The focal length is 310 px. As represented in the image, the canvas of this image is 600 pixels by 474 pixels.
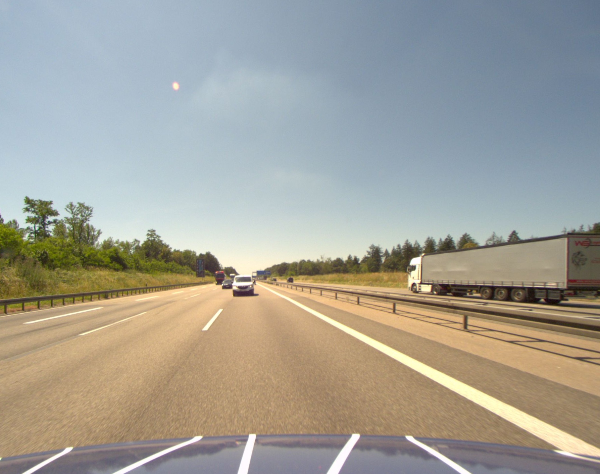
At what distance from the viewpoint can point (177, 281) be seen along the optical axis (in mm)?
60733

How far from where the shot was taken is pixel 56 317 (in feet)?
42.0

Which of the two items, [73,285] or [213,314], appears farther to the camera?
[73,285]

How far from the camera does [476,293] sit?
90.3 ft

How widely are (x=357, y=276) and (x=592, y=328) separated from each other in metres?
76.4

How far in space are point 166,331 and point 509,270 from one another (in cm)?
2215

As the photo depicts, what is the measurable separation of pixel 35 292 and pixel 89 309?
812 cm

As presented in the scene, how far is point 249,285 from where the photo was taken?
24594mm

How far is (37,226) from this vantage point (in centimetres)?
6300

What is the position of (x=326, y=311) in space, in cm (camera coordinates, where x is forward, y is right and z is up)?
(1305, 100, -320)

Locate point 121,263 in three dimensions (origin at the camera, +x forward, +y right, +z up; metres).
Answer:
(52.53, -33.67, -4.77)

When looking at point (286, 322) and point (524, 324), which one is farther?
point (286, 322)

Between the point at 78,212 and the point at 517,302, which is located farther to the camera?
the point at 78,212

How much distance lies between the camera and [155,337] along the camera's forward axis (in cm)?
797

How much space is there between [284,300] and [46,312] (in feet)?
45.8

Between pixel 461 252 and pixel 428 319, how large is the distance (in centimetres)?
1815

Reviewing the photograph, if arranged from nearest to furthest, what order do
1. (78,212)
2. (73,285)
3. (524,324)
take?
(524,324), (73,285), (78,212)

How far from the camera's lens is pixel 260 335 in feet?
26.8

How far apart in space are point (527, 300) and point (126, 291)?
3381 cm

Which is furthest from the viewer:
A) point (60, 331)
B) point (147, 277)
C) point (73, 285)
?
point (147, 277)

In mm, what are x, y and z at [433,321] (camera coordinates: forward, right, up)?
(10377, 4196, -2799)

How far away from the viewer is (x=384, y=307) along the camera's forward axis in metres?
14.5

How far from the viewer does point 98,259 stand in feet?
152
